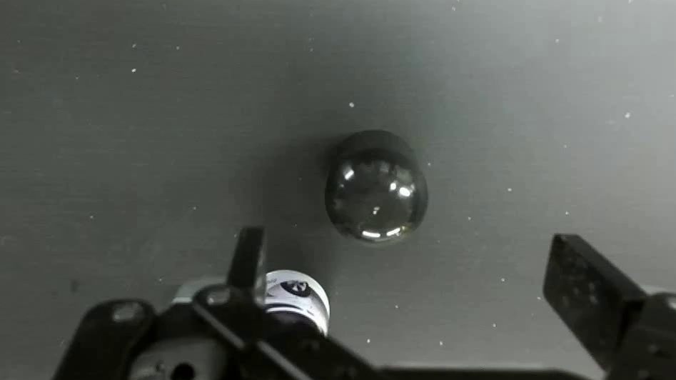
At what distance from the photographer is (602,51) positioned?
27.2 cm

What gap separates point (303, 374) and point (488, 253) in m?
0.247

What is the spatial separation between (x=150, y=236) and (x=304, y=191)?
0.100 metres

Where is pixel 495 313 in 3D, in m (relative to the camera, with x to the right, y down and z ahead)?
(0.096, 0.076, 0.327)

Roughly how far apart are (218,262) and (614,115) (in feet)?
0.780

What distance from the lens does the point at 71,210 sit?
0.312 metres

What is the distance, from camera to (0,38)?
277 mm

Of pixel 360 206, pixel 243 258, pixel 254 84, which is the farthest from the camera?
pixel 254 84

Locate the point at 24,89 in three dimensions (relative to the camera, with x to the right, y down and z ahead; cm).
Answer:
(-17.6, -5.7, 28.7)

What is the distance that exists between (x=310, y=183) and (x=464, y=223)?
9.2cm

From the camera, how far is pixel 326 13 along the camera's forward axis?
269 millimetres

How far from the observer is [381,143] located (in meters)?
0.277

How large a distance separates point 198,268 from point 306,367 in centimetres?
25.2

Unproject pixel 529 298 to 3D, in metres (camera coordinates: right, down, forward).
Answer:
(0.115, 0.066, 0.322)

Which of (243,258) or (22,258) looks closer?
(243,258)

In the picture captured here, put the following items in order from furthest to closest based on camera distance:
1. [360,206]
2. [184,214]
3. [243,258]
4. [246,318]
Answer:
[184,214]
[360,206]
[243,258]
[246,318]

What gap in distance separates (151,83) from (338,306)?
0.173m

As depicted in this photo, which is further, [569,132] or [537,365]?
[537,365]

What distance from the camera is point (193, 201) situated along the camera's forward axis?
307mm

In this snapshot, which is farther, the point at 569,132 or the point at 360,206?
the point at 569,132

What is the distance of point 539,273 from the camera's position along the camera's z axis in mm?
316

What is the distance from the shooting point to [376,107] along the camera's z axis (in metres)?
0.285

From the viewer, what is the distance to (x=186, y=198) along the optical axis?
30.7 centimetres
